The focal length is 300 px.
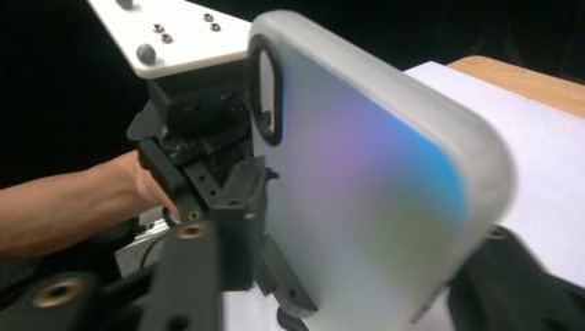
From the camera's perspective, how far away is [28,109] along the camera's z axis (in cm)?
72.3

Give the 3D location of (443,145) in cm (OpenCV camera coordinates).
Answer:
(2.8, -0.4, 5.6)

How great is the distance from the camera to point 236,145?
0.574 ft

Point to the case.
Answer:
(359,171)

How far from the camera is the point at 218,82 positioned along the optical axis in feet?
0.504

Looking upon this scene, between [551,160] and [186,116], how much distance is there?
1.208 feet

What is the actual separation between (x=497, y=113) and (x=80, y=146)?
3.117ft

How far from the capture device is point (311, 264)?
4.96 inches

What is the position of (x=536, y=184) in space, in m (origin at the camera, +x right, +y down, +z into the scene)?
(0.245, 0.019, 0.299)

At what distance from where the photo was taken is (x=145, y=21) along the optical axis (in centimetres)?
14.0

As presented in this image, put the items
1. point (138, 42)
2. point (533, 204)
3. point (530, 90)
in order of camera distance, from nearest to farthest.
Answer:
point (138, 42) < point (533, 204) < point (530, 90)

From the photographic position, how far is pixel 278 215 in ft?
0.456

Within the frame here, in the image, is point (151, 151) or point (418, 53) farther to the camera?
point (418, 53)

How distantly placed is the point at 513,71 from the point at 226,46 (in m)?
0.550

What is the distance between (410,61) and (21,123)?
1.423 m

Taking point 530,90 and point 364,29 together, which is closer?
point 530,90

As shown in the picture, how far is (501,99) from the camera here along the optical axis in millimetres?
418

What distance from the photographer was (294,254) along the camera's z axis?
0.136 m
